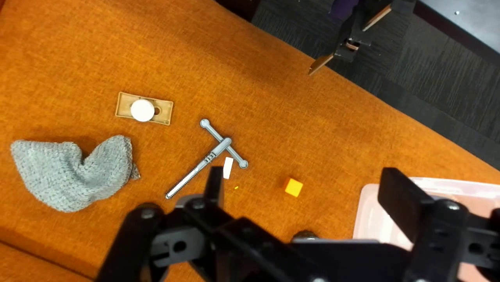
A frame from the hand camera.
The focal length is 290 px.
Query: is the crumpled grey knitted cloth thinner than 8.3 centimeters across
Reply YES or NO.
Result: NO
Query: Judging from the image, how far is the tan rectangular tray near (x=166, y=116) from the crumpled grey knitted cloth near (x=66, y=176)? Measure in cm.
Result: 18.1 centimeters
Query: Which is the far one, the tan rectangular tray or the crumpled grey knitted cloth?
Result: The tan rectangular tray
